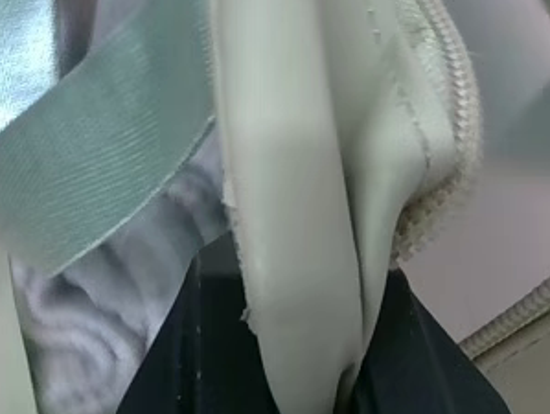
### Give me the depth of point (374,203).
Approximately 3 in.

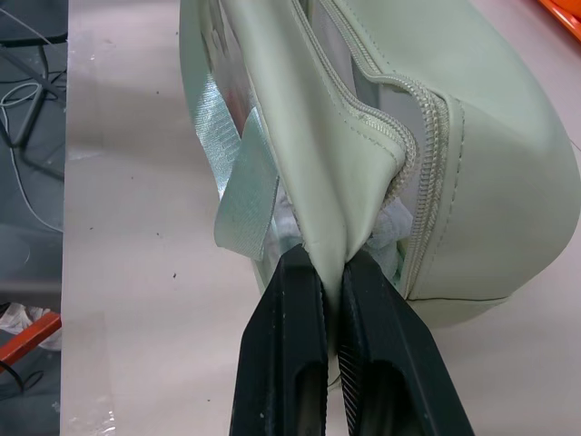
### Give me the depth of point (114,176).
Approximately 10 in.

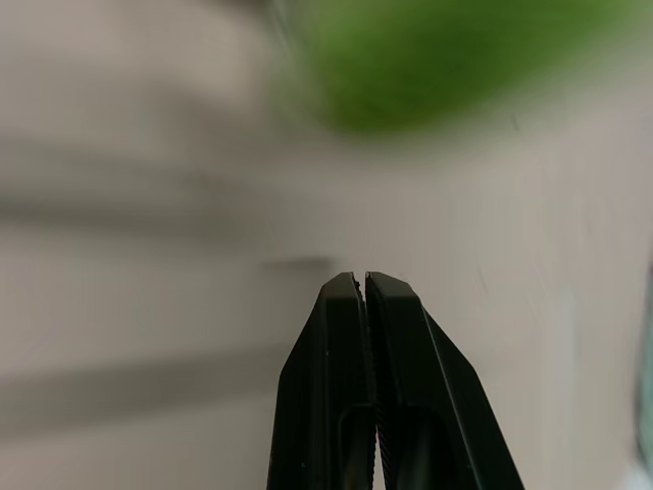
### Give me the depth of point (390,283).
Approximately 3 in.

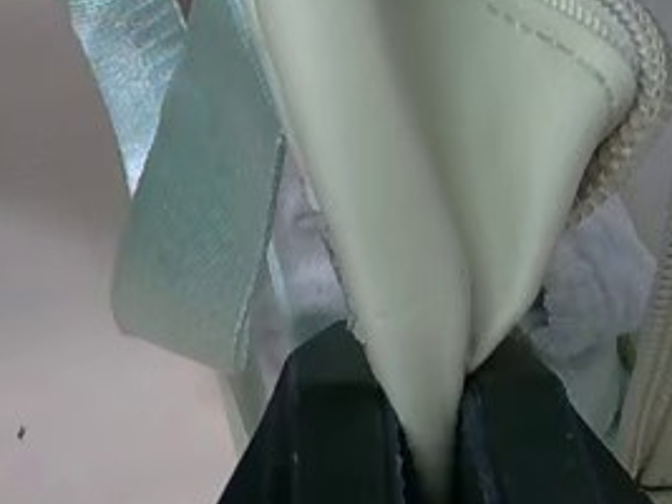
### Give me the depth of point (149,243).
Approximately 6 in.

